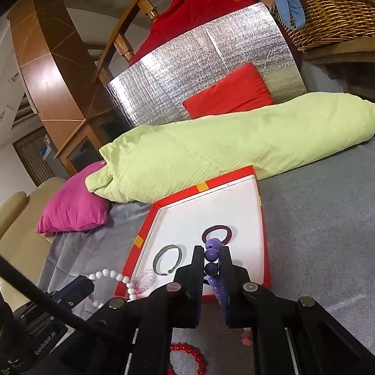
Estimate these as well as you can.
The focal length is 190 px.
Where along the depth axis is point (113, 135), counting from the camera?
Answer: 103.5 centimeters
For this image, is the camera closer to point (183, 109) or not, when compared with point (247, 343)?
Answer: no
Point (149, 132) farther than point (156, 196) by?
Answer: 15.1 centimeters
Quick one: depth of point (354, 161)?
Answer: 24.9 centimeters
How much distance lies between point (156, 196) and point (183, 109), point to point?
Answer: 66.1 centimeters
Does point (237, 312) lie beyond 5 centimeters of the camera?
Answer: yes
